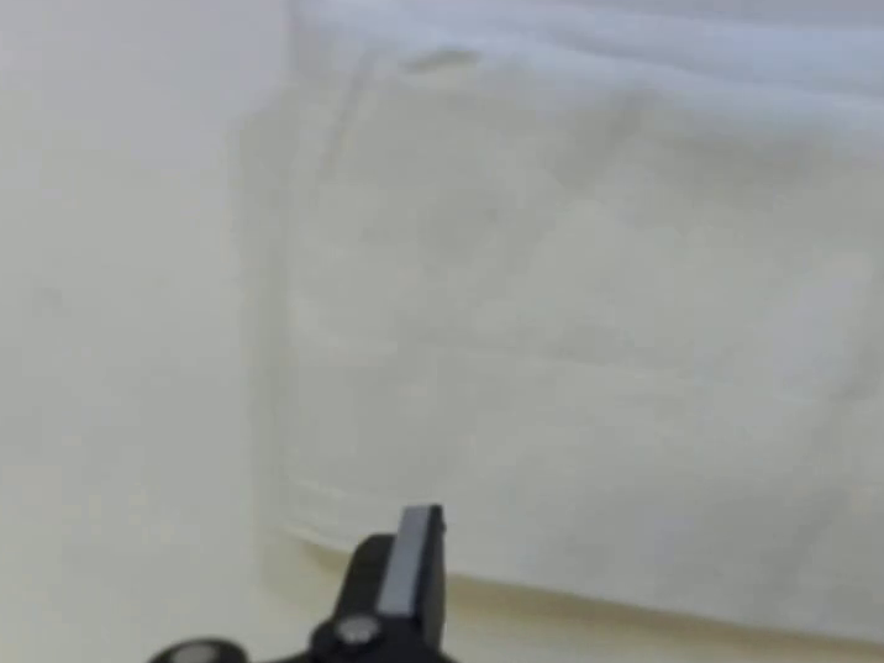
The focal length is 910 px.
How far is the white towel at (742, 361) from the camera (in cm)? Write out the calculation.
Physical size ≈ 14.2 cm
Opposite edges: (698, 612), (790, 91)
Size in pixels = √((790 − 698)² + (612 − 91)²) = 529 px
Depth = focal length × physical size ÷ size in pixels = 910 × 14.2 ÷ 529 = 24.4 cm
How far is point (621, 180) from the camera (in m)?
0.23
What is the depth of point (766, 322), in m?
0.24
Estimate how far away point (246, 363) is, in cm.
25.5
